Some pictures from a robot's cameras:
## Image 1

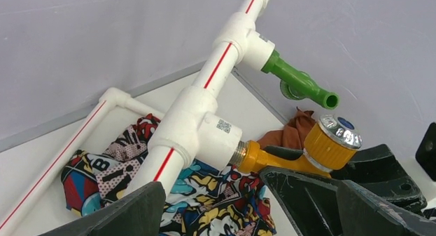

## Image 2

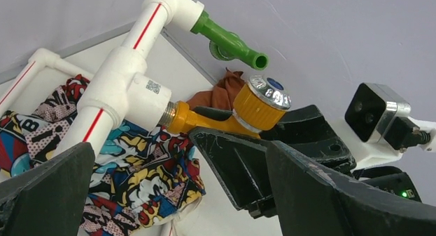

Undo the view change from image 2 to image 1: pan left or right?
Right
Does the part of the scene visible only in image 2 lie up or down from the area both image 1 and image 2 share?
Down
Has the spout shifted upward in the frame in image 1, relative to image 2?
No
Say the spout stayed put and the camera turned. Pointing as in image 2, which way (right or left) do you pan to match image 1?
Left
